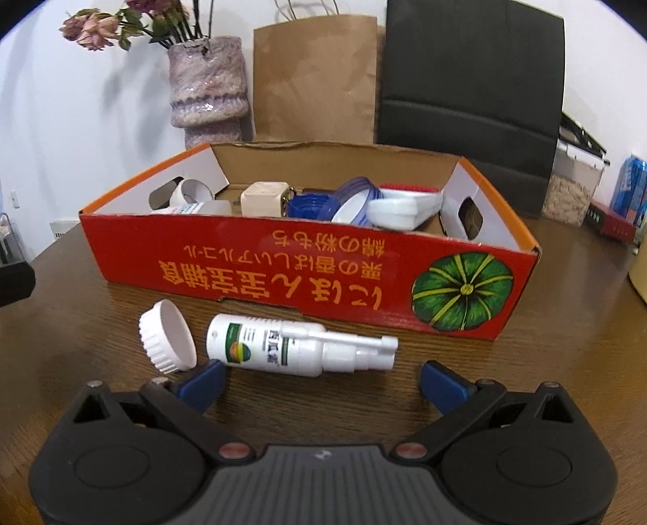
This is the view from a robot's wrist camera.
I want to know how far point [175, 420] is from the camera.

64 millimeters

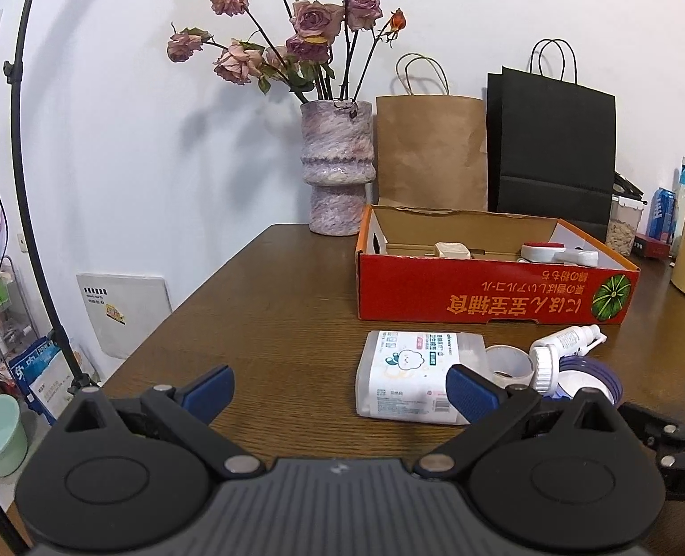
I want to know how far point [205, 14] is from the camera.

529 millimeters

